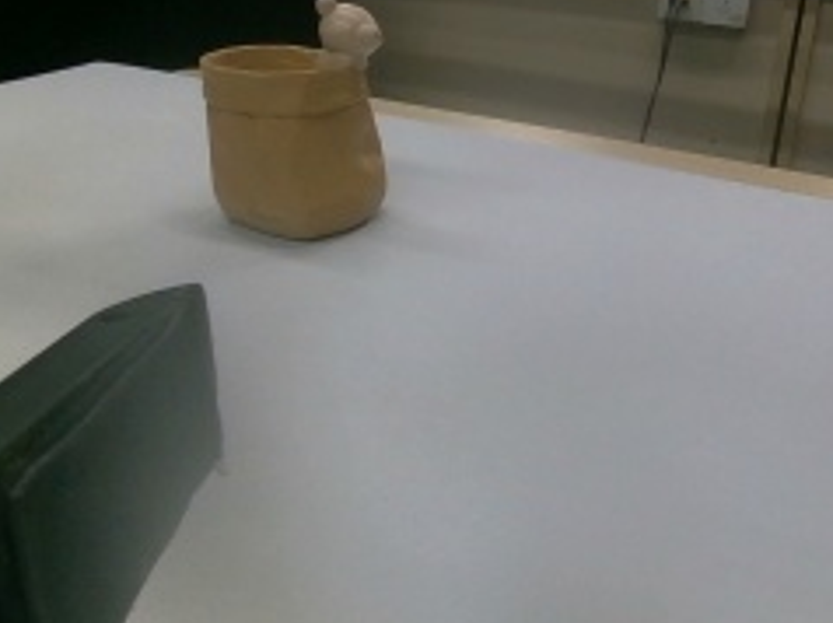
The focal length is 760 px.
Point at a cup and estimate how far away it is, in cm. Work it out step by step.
Pixel: (295, 141)
Edge pixels: (212, 148), (376, 131)
Size in the image = √((376 − 212)² + (148 − 131)²) = 165 px
Physical size ≈ 7.6 cm
Distance = focal length × physical size / size in the image = 760 × 7.6 / 165 = 35.0 cm
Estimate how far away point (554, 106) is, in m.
1.642
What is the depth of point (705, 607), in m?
0.180
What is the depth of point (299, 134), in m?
0.337
